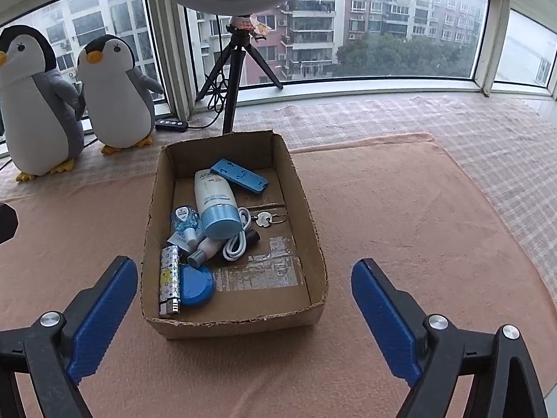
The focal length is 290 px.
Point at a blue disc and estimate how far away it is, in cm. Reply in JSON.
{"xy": [195, 286], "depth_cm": 28.3}
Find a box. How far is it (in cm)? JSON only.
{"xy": [299, 198], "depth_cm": 32.2}
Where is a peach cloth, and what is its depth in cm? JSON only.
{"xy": [406, 211], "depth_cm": 35.5}
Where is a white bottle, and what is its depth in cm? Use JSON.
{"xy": [216, 201], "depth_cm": 33.0}
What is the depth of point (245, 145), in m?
0.412
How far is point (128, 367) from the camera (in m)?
0.237
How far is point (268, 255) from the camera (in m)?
0.327
